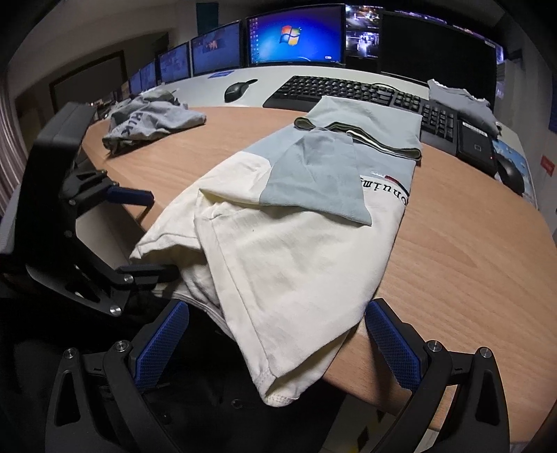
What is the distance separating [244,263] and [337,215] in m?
0.07

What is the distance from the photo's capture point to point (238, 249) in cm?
14.2

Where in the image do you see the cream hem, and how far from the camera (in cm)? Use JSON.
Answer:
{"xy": [278, 393], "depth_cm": 8.9}

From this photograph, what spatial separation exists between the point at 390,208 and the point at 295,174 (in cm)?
8.4

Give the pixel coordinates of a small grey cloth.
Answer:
(460,104)

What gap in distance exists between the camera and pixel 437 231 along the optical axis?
0.15m

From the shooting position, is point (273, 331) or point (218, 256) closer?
point (273, 331)

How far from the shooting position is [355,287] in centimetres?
11.5

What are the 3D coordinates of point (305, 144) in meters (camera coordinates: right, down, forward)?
(0.028, -0.095, 0.204)

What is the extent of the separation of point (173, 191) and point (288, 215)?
14.7cm

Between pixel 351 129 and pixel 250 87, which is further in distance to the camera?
pixel 250 87

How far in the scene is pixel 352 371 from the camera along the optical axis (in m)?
0.09

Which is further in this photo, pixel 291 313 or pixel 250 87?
pixel 250 87

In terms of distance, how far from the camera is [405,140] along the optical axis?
0.26 meters

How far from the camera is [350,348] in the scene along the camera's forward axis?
0.334 ft

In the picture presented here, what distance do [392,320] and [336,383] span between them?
1.78 inches

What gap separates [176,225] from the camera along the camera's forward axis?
0.16m

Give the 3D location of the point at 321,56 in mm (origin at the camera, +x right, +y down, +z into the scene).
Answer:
(173, -713, 610)

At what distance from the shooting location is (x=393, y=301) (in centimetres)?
11.3
